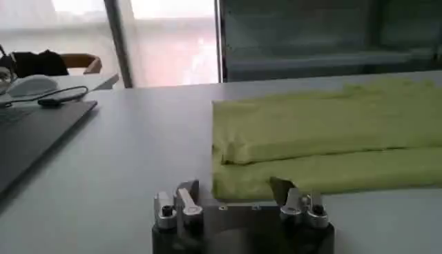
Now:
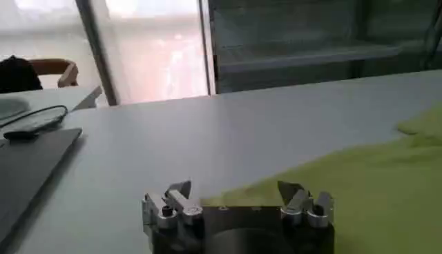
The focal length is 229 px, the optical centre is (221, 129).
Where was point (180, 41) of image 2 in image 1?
[196, 41]
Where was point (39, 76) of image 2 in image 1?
[68, 69]
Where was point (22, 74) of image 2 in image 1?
[53, 66]
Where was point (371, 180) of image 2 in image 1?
[327, 145]
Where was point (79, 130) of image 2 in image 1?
[95, 102]
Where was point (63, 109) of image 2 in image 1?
[84, 89]
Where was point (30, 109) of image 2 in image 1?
[58, 88]
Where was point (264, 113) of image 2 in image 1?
[255, 98]
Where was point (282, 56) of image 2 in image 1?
[291, 58]
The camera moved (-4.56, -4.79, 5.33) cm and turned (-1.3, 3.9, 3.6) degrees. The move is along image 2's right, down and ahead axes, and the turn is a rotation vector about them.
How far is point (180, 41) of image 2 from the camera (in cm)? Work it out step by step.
In image 1: (196, 41)
Lens distortion: small
Corrected for the turn = (196, 41) rotated by (1.3, -3.9, -3.6) degrees = (174, 36)
Parallax in x = 174 - 180 = -6 px, too small to triangulate
Depth: about 149.5 cm
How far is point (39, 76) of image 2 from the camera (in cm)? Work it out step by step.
In image 1: (68, 69)
Lens distortion: small
Corrected for the turn = (68, 69) rotated by (1.3, -3.9, -3.6) degrees = (39, 71)
Parallax in y = 71 - 76 = -5 px, too small to triangulate
Depth: about 141.0 cm
